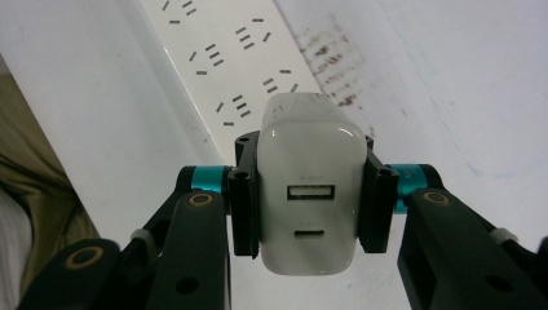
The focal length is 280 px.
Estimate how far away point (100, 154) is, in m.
0.238
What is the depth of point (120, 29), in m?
0.234
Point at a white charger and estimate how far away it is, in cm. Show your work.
Pixel: (310, 146)
Edges: (260, 184), (361, 184)
Size in pixels = 361 - 260 = 101 px
Physical size ≈ 3.2 cm
Distance = focal length · physical size / size in pixels = 280 · 3.2 / 101 = 8.9 cm
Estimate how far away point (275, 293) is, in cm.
23.7
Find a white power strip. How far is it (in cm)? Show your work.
Pixel: (238, 62)
Edges: (183, 83), (286, 29)
Size in pixels = √((286 - 183)² + (83 - 29)²) = 116 px
Physical size ≈ 8.4 cm
Distance = focal length · physical size / size in pixels = 280 · 8.4 / 116 = 20.3 cm
